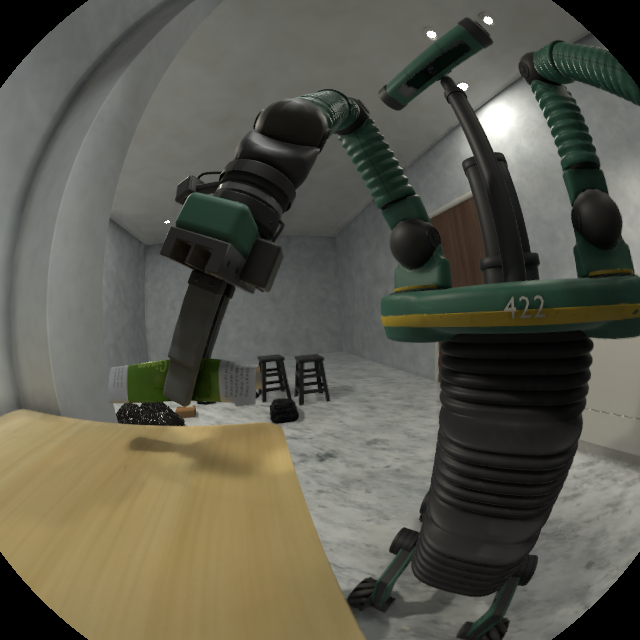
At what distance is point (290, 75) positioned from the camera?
1.215m

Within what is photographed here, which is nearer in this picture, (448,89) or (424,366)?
(448,89)

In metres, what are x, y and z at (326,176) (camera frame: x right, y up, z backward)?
(0.094, 2.068, -3.005)

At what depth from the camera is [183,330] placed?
0.521 ft

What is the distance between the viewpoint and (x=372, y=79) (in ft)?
4.141

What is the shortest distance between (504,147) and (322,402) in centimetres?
309.2

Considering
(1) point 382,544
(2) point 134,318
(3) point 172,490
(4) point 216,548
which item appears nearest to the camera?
(4) point 216,548

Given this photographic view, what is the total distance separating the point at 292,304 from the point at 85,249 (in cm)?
523.9

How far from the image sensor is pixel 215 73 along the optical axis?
3.394 ft

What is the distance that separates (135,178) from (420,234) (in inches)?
142.40

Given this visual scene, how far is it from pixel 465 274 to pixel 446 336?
2.205m

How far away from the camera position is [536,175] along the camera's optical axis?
3.534ft

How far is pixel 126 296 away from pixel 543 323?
5.473m

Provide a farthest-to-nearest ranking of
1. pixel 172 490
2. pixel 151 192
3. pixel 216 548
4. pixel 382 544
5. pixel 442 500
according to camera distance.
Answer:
1. pixel 151 192
2. pixel 382 544
3. pixel 442 500
4. pixel 172 490
5. pixel 216 548

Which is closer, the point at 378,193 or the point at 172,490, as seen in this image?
the point at 172,490

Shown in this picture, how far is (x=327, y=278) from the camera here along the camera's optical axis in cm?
573.3

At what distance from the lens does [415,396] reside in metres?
2.242

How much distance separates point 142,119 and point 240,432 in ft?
9.229

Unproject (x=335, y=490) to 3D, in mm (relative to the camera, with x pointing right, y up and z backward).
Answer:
(78, -860, -987)

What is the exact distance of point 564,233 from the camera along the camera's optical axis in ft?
3.251

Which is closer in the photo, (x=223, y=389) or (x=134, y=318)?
(x=223, y=389)

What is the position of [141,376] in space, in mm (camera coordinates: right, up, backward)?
(-159, -50, -167)

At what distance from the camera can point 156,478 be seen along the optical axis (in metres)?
0.133
